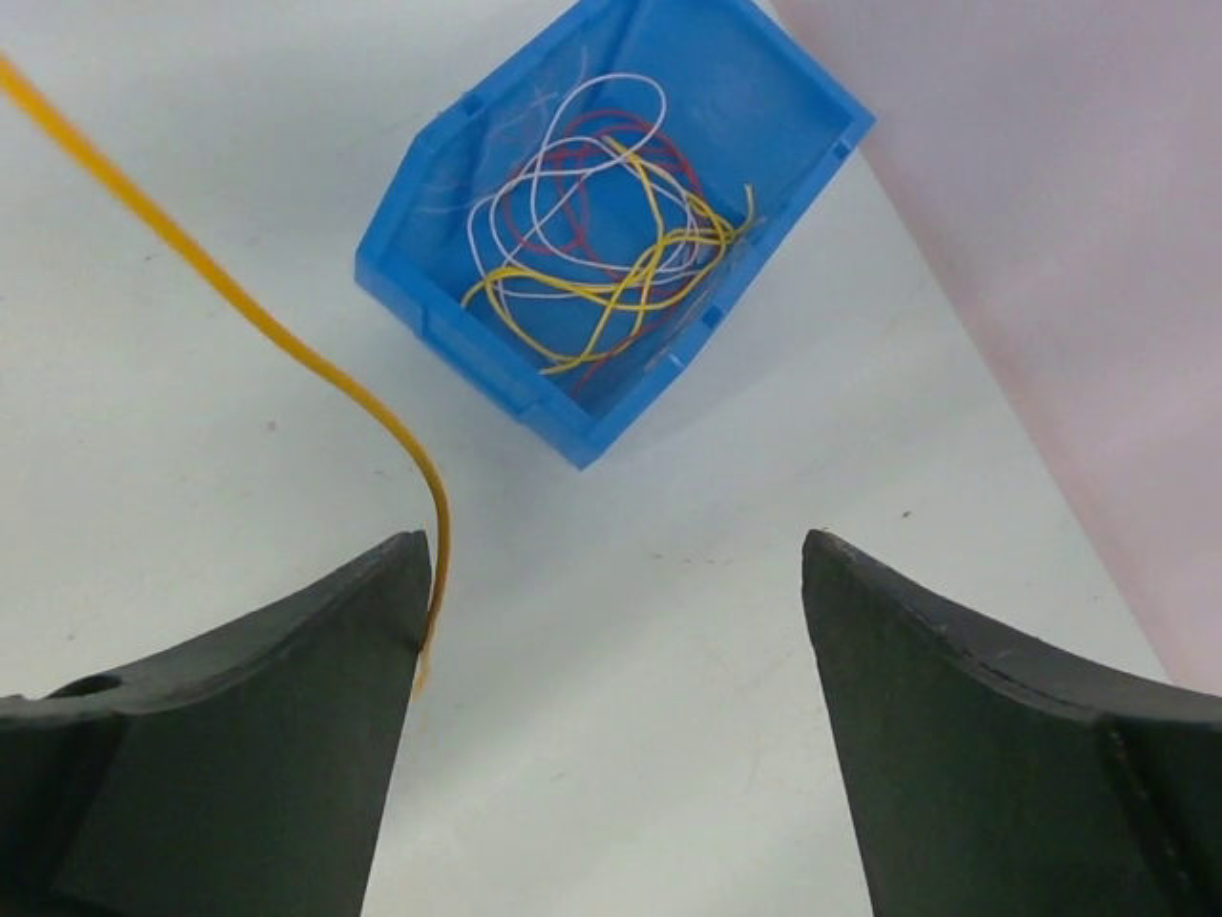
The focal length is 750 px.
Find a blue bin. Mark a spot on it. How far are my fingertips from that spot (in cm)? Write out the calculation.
Where the fingertips would meet: pixel (613, 548), depth ≈ 14.9 cm
Blue bin: pixel (760, 119), depth ≈ 43.7 cm
Ahead = object depth - fingertip depth = 43.7 - 14.9 = 28.8 cm
Right of the fingertips ≈ 8.4 cm
Down from the fingertips ≈ -21.9 cm
Total distance = sqrt(ahead^2 + right^2 + down^2) = sqrt(28.8^2 + 8.4^2 + (-21.9)^2) = 37.1 cm
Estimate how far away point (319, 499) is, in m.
0.37
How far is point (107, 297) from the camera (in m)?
0.36
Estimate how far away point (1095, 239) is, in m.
0.46
